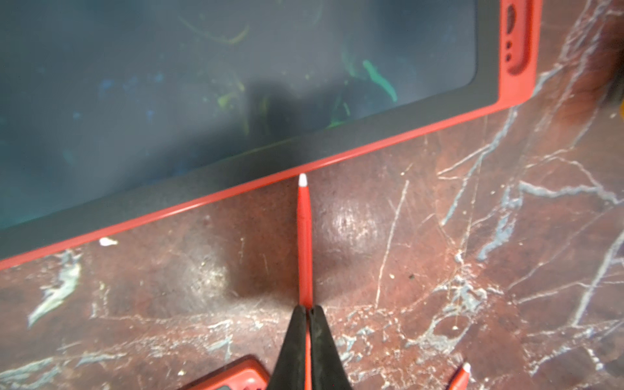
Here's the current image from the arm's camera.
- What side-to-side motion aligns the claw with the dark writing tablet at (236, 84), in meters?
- Left by 0.023 metres.
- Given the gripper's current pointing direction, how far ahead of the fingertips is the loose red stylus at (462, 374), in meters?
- 0.009 metres.
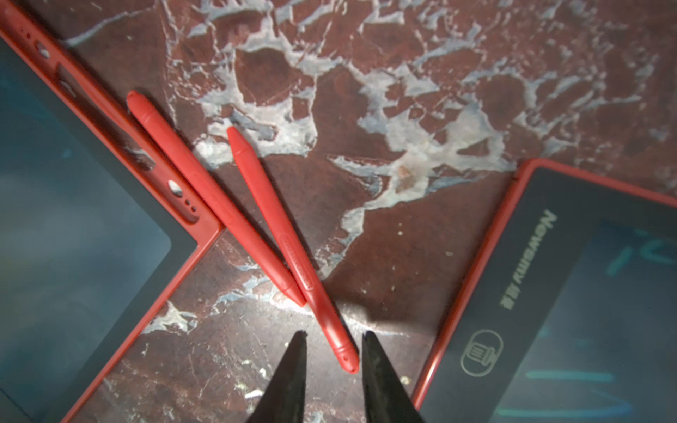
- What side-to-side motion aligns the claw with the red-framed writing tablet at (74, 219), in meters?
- Left by 0.131 metres.
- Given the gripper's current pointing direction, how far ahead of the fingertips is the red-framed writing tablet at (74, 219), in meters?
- 0.040 metres.
